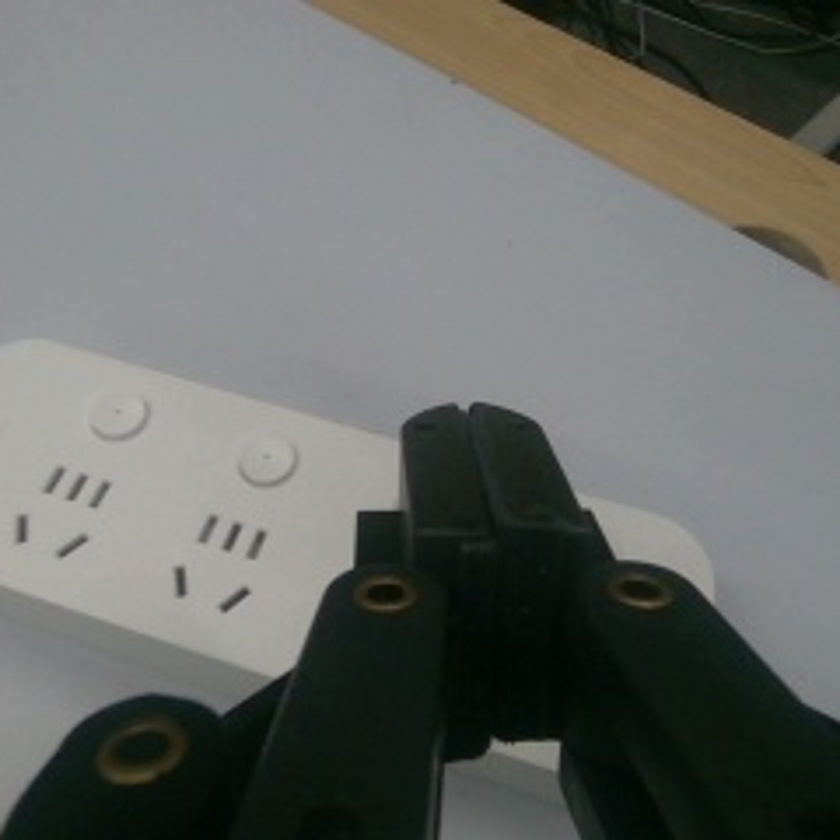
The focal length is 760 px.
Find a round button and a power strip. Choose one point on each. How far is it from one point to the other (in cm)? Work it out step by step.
Round button: at (271, 456), depth ≈ 19.3 cm
Power strip: at (131, 498), depth ≈ 18.6 cm
Offset across the image ≈ 3.5 cm
Depth offset = 19.3 - 18.6 = 0.7 cm
Distance = sqrt(offset across the image^2 + depth offset^2) = sqrt(3.5^2 + 0.7^2) = 3.6 cm
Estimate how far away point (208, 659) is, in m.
0.168
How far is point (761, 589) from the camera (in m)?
0.214
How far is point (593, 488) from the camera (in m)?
0.230
